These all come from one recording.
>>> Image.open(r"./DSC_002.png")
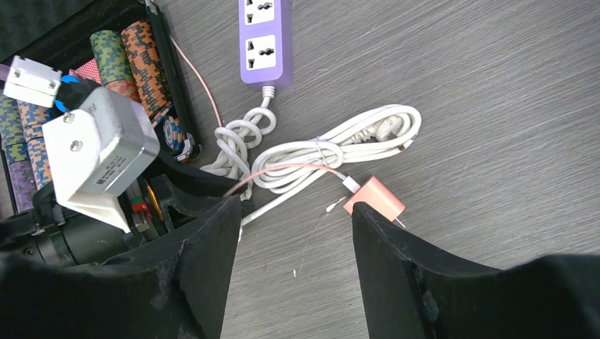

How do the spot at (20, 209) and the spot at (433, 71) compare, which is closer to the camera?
The spot at (433, 71)
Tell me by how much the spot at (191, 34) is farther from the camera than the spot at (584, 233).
~12.2 cm
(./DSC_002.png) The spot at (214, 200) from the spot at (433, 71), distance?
~24.1 cm
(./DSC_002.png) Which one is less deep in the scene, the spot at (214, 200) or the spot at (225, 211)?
The spot at (225, 211)
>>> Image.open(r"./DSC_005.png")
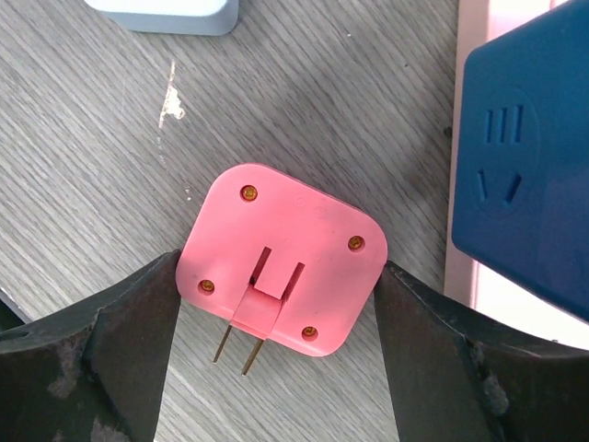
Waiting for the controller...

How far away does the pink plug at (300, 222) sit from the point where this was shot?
~13.1 cm
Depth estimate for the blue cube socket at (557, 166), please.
~7.7 cm
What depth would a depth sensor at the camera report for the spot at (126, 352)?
~9.6 cm
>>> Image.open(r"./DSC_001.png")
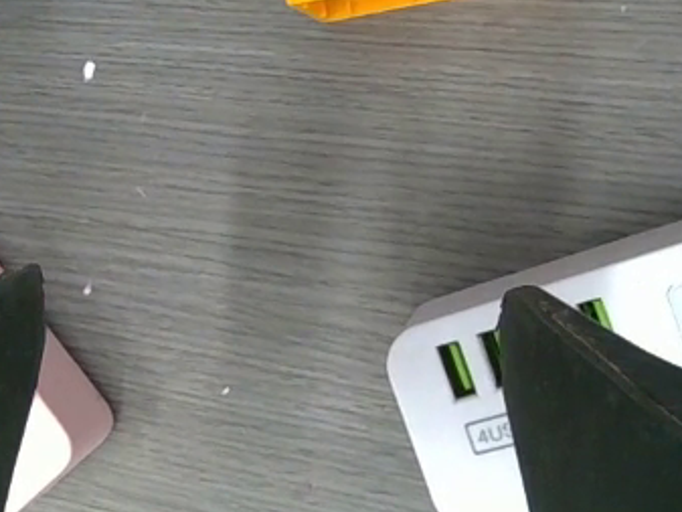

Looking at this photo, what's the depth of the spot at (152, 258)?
~24.3 cm
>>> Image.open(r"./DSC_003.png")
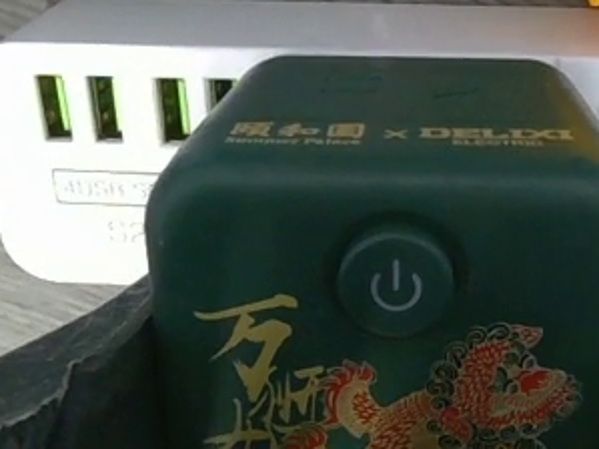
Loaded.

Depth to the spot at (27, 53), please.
~15.6 cm
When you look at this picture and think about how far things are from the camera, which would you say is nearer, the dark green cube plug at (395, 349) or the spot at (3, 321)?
The dark green cube plug at (395, 349)
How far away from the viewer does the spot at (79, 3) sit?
~17.5 cm
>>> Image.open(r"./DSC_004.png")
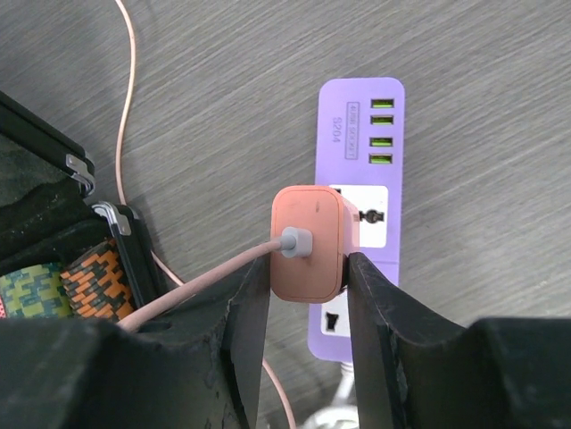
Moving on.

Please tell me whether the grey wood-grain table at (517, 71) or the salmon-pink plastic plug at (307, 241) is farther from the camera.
The grey wood-grain table
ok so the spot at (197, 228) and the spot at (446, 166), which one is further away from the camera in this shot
The spot at (197, 228)
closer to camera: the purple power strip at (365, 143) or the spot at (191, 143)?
The purple power strip at (365, 143)
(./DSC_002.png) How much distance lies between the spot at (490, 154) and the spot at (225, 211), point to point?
~26.8 cm
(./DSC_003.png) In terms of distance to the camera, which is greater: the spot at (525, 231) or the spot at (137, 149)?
The spot at (137, 149)
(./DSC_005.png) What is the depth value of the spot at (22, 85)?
~13.9 cm
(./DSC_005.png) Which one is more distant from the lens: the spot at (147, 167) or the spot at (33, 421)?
The spot at (147, 167)
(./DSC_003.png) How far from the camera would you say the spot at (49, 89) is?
~16.0 cm
